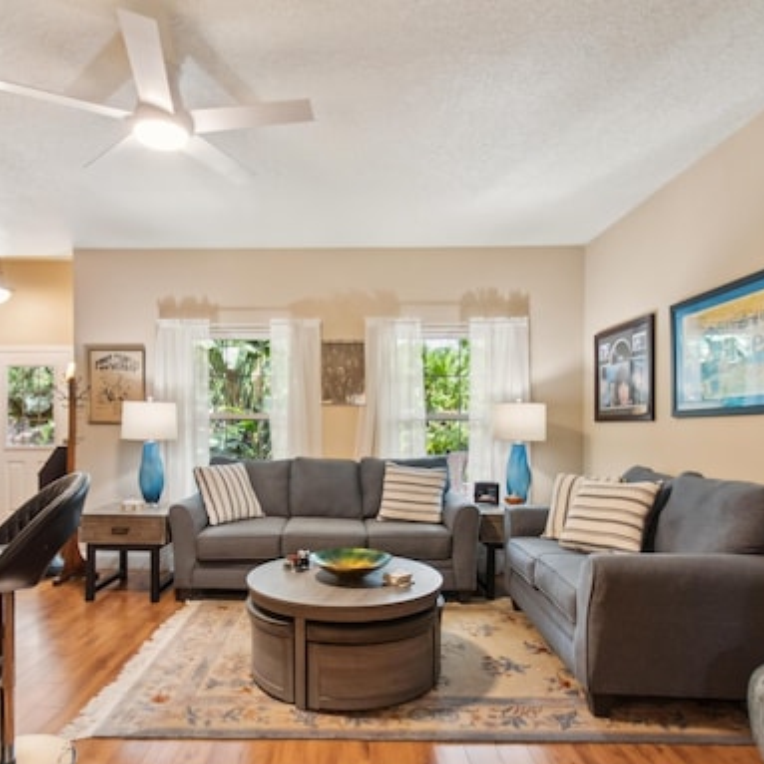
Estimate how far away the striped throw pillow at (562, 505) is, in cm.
340.6
